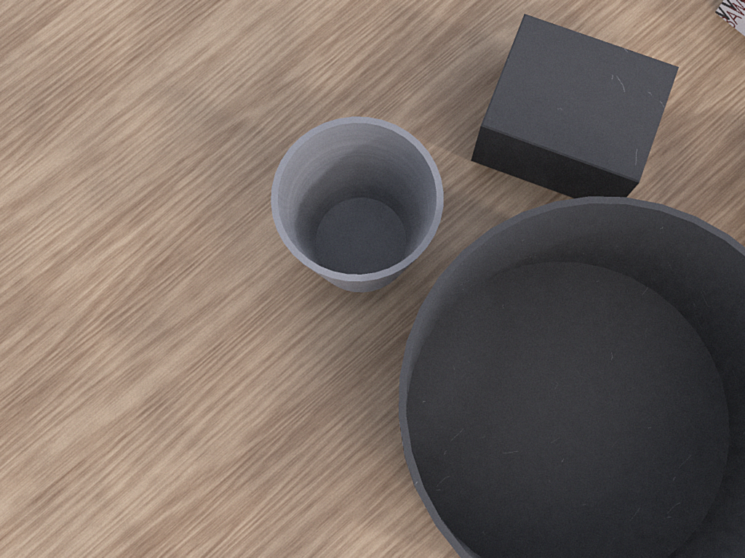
### How much distance separates the camera from the box located at (573, 112), in millimetres?
From where the picture was taken, the box located at (573, 112) is about 423mm away.

### What's the straight distance from the box located at (573, 112) over to the cup located at (357, 201), in millimetres?
The Euclidean distance from the box located at (573, 112) to the cup located at (357, 201) measures 118mm.

### What's the range from the camera to point (476, 323), in millimetres?
From where the picture was taken, point (476, 323) is about 447mm away.

### Estimate the distance from the camera to point (303, 121). Give it in millimetres.
From the lens, point (303, 121) is about 477mm away.

### Depth to the cup located at (357, 201), please. Give it in millimetres.
The range from the camera to the cup located at (357, 201) is 462mm.

